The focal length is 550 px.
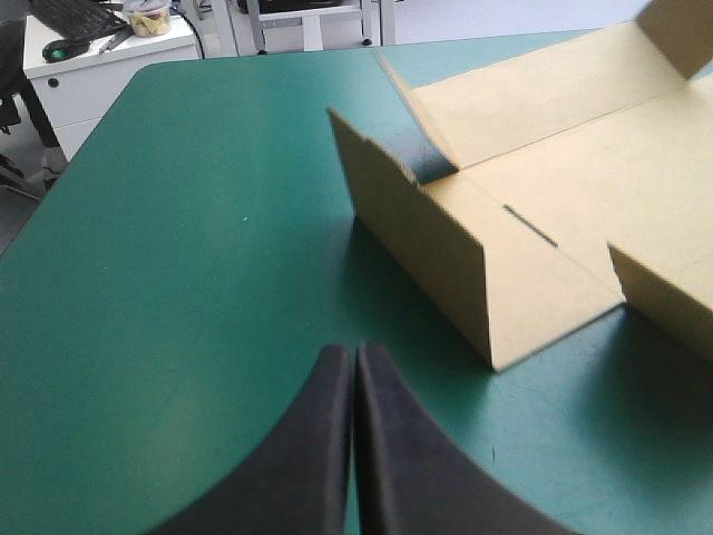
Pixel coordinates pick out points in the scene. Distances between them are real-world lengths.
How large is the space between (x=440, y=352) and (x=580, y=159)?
259 mm

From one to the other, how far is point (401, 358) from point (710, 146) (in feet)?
1.20

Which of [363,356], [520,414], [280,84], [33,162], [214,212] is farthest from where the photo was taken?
[33,162]

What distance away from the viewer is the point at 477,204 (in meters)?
0.46

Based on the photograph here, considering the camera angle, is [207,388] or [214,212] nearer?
[207,388]

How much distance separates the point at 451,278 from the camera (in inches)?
12.78

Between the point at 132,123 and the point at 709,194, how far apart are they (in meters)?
0.57

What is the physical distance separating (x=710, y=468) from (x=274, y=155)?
1.378 ft

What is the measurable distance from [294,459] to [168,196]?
0.46m

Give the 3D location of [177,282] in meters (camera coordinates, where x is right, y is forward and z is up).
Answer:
(-0.128, 0.407, -0.031)

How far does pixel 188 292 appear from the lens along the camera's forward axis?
0.40 m

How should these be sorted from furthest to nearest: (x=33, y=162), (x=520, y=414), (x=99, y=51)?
(x=33, y=162) > (x=99, y=51) > (x=520, y=414)

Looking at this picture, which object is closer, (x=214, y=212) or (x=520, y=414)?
(x=520, y=414)

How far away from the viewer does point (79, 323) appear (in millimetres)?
380

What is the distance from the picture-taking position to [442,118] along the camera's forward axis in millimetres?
523

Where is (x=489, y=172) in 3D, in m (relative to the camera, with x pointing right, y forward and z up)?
(0.123, 0.493, 0.061)

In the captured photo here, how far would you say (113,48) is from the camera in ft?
4.46

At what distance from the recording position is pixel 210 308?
384 mm

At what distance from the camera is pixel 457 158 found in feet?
1.65

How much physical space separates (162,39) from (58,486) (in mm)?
1286

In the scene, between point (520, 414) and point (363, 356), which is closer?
point (363, 356)

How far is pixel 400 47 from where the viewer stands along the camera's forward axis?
2.466 ft

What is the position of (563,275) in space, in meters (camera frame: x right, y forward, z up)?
(0.146, 0.383, -0.025)
